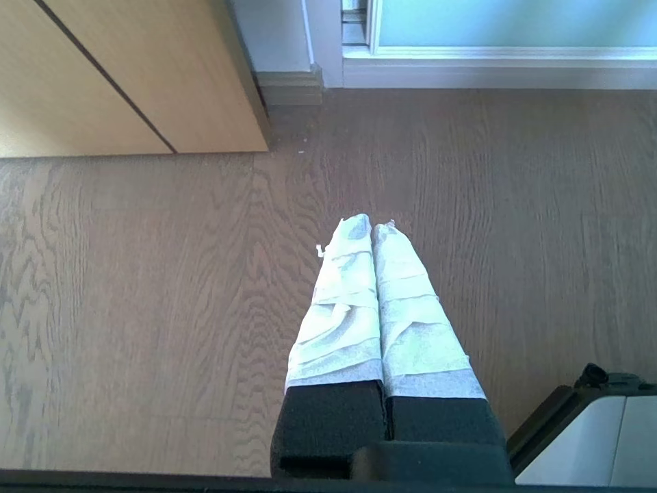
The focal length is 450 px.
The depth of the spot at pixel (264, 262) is 27.8 in.
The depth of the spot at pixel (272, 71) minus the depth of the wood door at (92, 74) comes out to 7.2 in.
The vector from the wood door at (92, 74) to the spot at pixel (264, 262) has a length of 13.4 in.
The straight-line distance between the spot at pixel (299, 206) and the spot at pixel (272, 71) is 8.4 in.
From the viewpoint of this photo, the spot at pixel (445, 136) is 29.4 in away.
